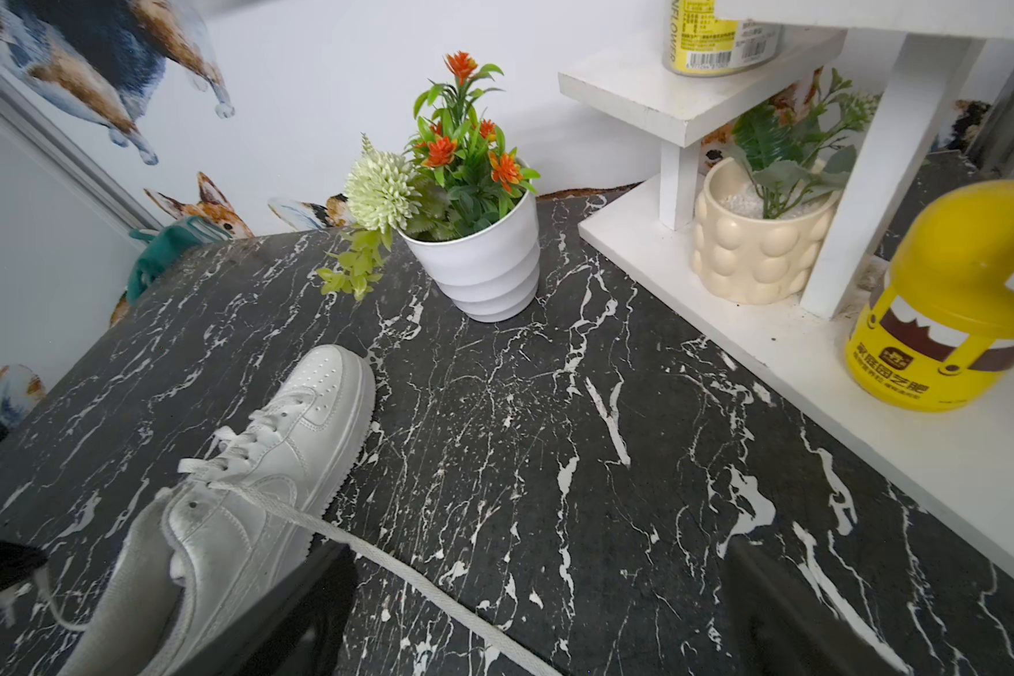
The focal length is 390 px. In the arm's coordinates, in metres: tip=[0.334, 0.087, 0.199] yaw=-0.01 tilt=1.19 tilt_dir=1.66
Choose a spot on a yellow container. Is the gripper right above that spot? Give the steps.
Yellow container: pixel (960, 323)
Spot straight below the gripper: (609, 643)
Gap right in the image ~ 0.196 m
Gap up in the image ~ 0.111 m
Image right, in the arm's axes = (cos(yaw), sin(yaw)) = (cos(-0.01), sin(-0.01)) = (1.000, -0.010)
Image up, in the arm's axes = (-sin(yaw), cos(yaw)) = (0.010, 1.000)
Move = gap right * image right + gap up * image up = 0.196 * (1.000, -0.010) + 0.111 * (0.010, 1.000) = (0.197, 0.109) m
Goal = tip + move = (0.334, 0.087) + (0.197, 0.109) = (0.531, 0.196) m
Length of the move = sqrt(0.197**2 + 0.109**2) = 0.225 m
Lined up (within 0.02 m)? 0.225 >= 0.02, so no
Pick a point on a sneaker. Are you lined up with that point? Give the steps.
Sneaker: pixel (270, 469)
Spot straight below the gripper: (609, 643)
Gap right in the image ~ -0.228 m
Gap up in the image ~ 0.092 m
Image right, in the arm's axes = (cos(yaw), sin(yaw)) = (cos(-0.01), sin(-0.01)) = (1.000, -0.010)
Image up, in the arm's axes = (-sin(yaw), cos(yaw)) = (0.010, 1.000)
Move = gap right * image right + gap up * image up = -0.228 * (1.000, -0.010) + 0.092 * (0.010, 1.000) = (-0.227, 0.094) m
Goal = tip + move = (0.334, 0.087) + (-0.227, 0.094) = (0.107, 0.181) m
Length of the move = sqrt((-0.227)**2 + 0.094**2) = 0.246 m
Lined up (within 0.02 m)? 0.246 >= 0.02, so no
